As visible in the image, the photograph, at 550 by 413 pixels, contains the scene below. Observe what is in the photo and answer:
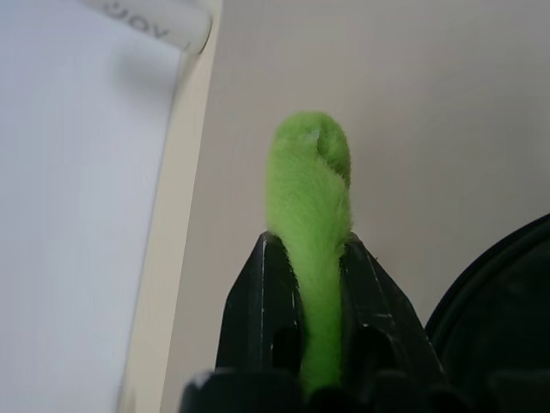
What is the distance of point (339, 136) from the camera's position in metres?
0.087

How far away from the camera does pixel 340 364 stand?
6.3 cm

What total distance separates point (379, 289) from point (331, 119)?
0.045 meters

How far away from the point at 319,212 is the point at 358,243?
1.3cm

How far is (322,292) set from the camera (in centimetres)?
6.6

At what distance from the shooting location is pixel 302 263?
68mm

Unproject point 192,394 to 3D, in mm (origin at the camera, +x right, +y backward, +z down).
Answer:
(-12, -49, 27)

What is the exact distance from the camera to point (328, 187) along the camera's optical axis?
7.6 cm

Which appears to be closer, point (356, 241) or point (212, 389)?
point (212, 389)

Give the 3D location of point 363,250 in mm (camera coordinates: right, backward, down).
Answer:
(20, -75, 9)

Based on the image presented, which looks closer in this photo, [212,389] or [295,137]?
[212,389]

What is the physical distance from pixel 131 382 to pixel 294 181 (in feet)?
1.990

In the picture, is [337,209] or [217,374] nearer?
[217,374]

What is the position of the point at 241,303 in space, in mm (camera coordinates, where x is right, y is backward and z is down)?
(-6, -65, 18)

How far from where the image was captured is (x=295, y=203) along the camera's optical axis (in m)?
0.074

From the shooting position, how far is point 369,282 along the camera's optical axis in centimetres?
6.7

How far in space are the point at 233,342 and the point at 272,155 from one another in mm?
45

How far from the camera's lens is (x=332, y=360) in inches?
2.49

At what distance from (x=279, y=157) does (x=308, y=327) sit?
0.039 m

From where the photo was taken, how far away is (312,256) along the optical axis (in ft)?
0.225

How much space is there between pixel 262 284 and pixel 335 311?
15mm
